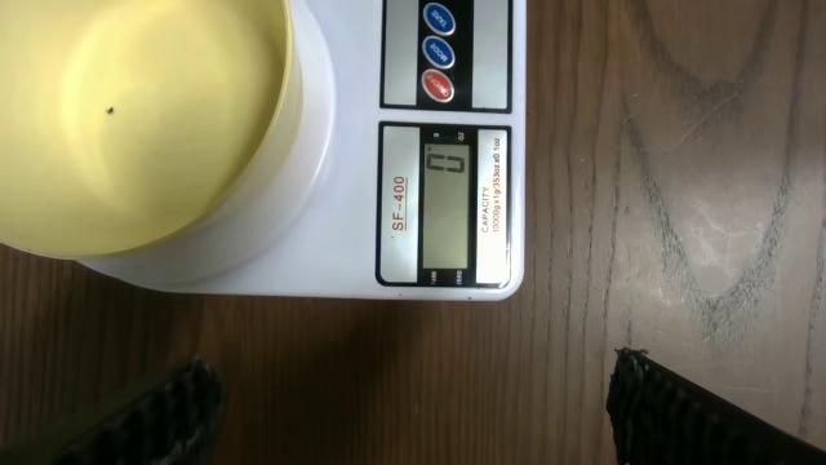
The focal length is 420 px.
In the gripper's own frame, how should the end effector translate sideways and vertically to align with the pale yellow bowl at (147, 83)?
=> left by 10.3 centimetres; up by 5.4 centimetres
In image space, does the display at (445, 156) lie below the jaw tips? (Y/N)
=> N
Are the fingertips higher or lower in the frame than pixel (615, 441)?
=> higher
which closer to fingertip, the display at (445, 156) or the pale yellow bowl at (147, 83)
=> display
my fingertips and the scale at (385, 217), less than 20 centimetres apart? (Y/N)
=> Y
